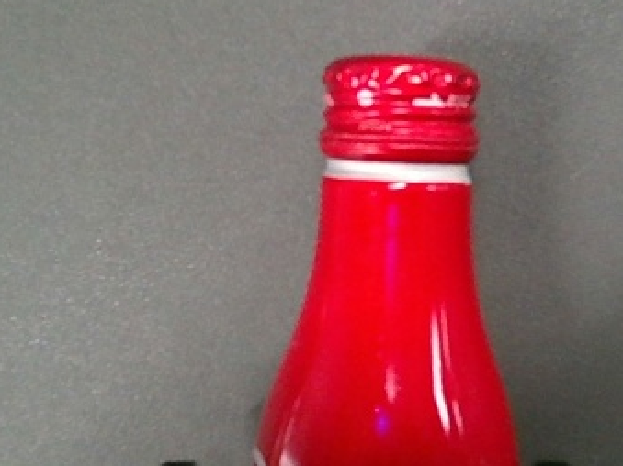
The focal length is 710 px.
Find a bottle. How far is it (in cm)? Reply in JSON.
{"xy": [386, 463], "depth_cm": 11.4}
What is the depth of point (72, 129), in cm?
15.7
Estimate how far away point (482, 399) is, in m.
0.123
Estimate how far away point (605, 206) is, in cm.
15.0
